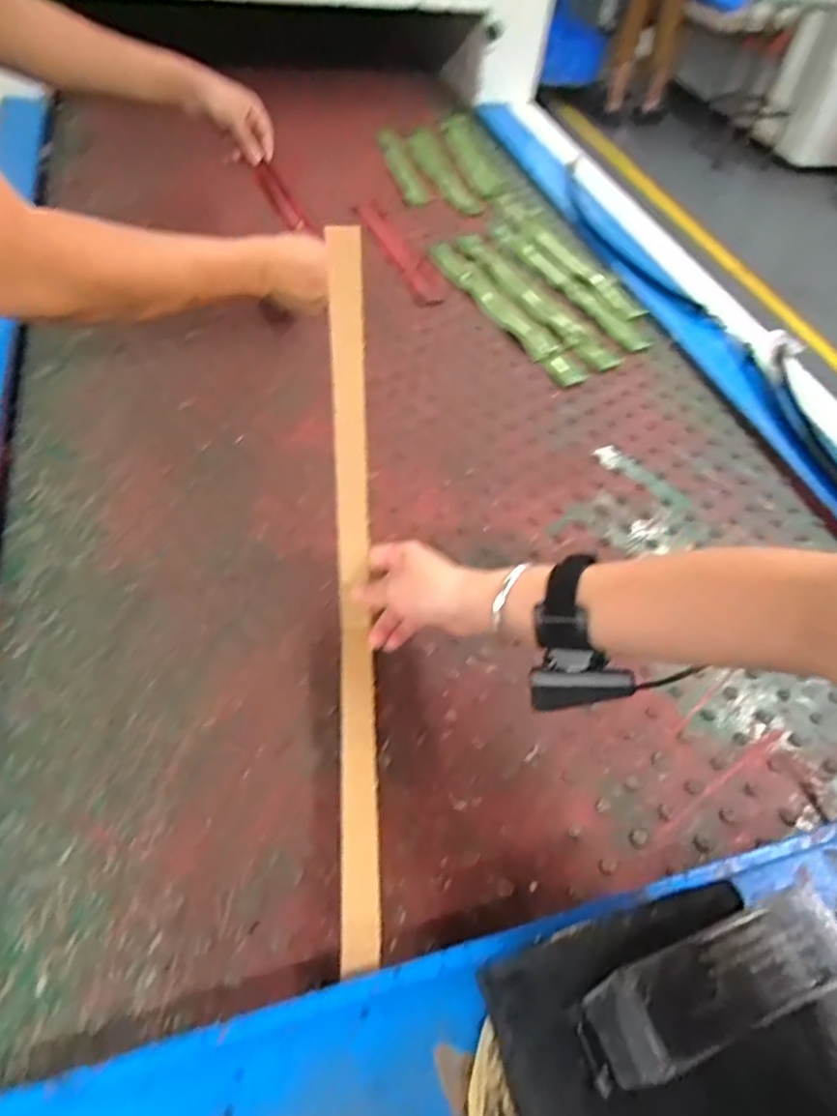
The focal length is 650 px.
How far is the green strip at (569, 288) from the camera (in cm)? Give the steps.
Edges: (502, 224), (647, 348)
True size ≈ 27.6 cm
Size in pixels = √((647 − 502)² + (348 − 224)²) = 191 px
Depth = focal length × true size / size in pixels = 650 × 27.6 / 191 = 93.9 cm
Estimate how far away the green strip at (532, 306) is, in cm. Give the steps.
Edges: (462, 236), (613, 368)
True size ≈ 27.5 cm
Size in pixels = √((613 − 462)² + (368 − 236)²) = 201 px
Depth = focal length × true size / size in pixels = 650 × 27.5 / 201 = 88.9 cm
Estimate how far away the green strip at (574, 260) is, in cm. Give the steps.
Edges: (501, 194), (642, 317)
True size ≈ 28.2 cm
Size in pixels = √((642 − 501)² + (317 − 194)²) = 187 px
Depth = focal length × true size / size in pixels = 650 × 28.2 / 187 = 98.0 cm
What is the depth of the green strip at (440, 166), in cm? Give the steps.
Edges: (414, 130), (470, 216)
True size ≈ 17.7 cm
Size in pixels = √((470 − 414)² + (216 − 130)²) = 103 px
Depth = focal length × true size / size in pixels = 650 × 17.7 / 103 = 111.7 cm
